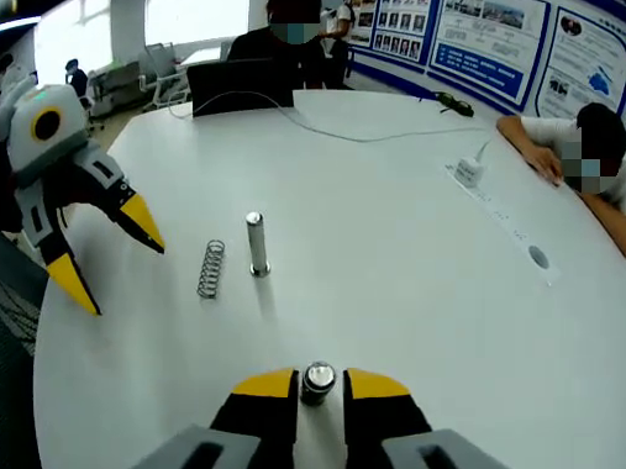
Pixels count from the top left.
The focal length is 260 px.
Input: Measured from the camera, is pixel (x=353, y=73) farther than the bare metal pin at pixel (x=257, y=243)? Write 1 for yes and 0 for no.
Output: 1
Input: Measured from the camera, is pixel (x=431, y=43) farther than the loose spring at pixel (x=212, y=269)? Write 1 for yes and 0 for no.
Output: 1
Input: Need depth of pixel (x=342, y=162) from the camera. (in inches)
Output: Approximately 14.0 in
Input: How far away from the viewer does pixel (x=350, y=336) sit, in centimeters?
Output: Approximately 17.6 cm
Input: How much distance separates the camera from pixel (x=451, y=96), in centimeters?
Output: Approximately 75.4 cm
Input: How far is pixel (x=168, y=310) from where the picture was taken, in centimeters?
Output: Approximately 17.6 cm
